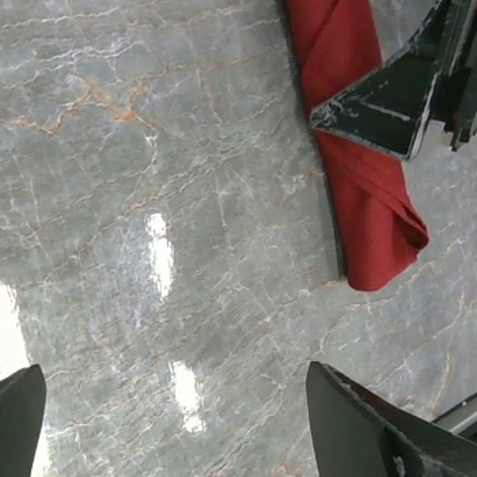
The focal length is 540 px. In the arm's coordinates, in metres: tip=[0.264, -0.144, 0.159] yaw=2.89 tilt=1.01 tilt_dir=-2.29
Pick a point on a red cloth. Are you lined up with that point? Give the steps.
Red cloth: pixel (382, 233)
Where the gripper would land if lowered vertically: (5, 340)
Error right in the picture ≈ 0.265 m
Error up in the picture ≈ 0.067 m
Picture right, in the arm's axes = (cos(yaw), sin(yaw)) = (cos(2.89), sin(2.89)) = (-0.969, 0.249)
Picture up, in the arm's axes = (-sin(yaw), cos(yaw)) = (-0.249, -0.969)
Move = error right × picture right + error up × picture up = 0.265 × (-0.969, 0.249) + 0.067 × (-0.249, -0.969) = (-0.273, 0.001) m
Target = tip + move = (0.264, -0.144) + (-0.273, 0.001) = (-0.009, -0.143) m
Length of the move = √((-0.273)² + 0.001²) = 0.273 m
Lined up (within 0.02 m)? 0.273 ≥ 0.02, so no
